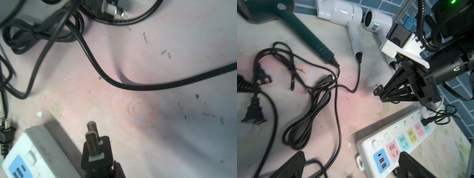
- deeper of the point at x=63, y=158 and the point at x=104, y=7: point at x=63, y=158
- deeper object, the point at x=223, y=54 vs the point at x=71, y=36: point at x=71, y=36
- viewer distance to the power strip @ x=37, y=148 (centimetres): 12.6
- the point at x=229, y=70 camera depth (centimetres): 11.2
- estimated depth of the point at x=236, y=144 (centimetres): 11.3
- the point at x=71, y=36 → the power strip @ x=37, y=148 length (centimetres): 12.7
